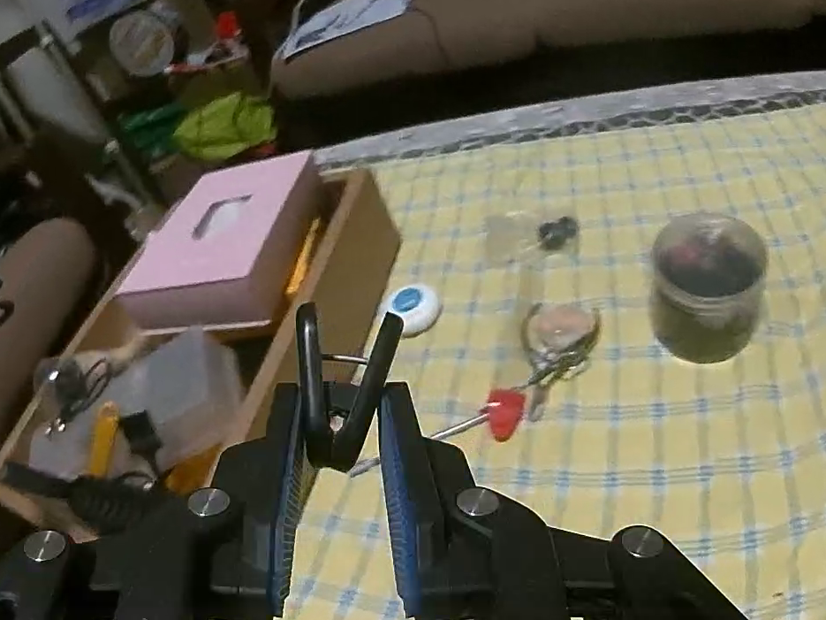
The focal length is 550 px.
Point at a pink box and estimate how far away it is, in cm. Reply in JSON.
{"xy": [220, 259], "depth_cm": 36.6}
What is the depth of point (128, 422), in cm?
31.8
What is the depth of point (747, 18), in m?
0.759
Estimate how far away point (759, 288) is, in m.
0.261
